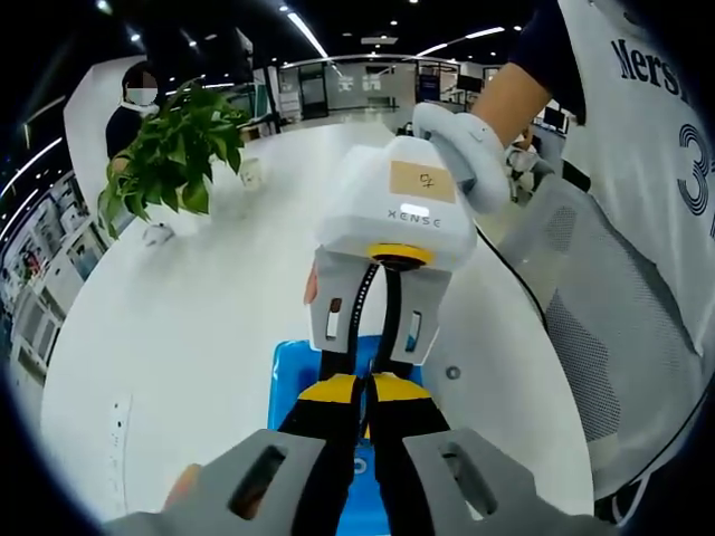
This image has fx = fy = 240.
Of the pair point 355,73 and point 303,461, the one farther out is point 355,73.
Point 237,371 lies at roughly 22.5 cm from the camera.
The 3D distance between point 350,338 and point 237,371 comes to 17.4 cm.
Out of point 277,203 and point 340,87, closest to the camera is point 277,203.
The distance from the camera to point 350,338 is 14.2 cm.
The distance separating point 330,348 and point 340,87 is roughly 618.9 cm.
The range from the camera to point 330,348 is 14.1 cm.
